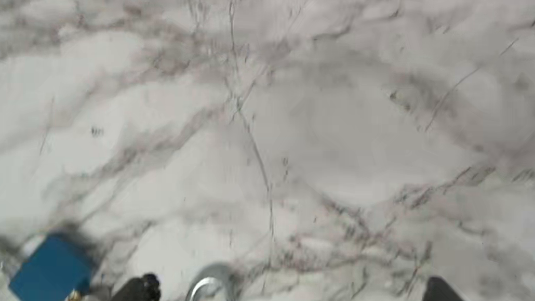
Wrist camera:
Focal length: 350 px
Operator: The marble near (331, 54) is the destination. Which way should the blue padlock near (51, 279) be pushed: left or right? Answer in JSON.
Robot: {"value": "right"}
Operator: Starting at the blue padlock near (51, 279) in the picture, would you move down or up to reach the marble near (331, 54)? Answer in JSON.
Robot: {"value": "up"}
